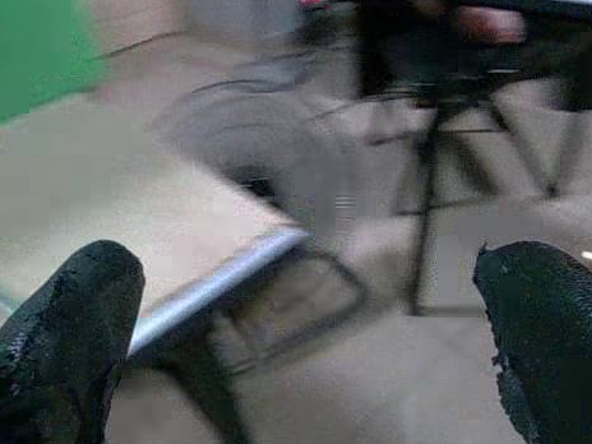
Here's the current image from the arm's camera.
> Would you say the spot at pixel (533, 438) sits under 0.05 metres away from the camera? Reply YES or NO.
NO
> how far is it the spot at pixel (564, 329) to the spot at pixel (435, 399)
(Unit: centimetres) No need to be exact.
89 centimetres
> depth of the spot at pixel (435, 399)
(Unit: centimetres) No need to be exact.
89 centimetres
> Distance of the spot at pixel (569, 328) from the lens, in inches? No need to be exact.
3 inches
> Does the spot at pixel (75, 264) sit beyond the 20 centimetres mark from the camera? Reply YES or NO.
NO
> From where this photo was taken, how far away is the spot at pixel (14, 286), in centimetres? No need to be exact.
30 centimetres
